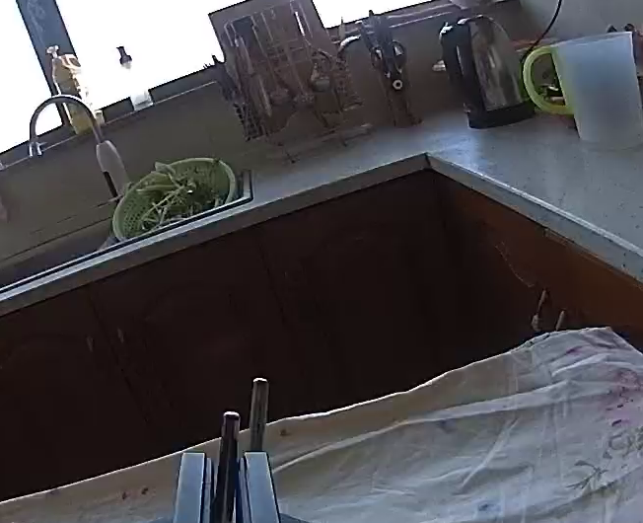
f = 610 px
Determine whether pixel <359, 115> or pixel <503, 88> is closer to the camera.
Pixel <503, 88>.

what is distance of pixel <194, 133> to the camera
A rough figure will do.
Roughly 160 centimeters.

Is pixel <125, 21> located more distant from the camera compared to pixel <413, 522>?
Yes.

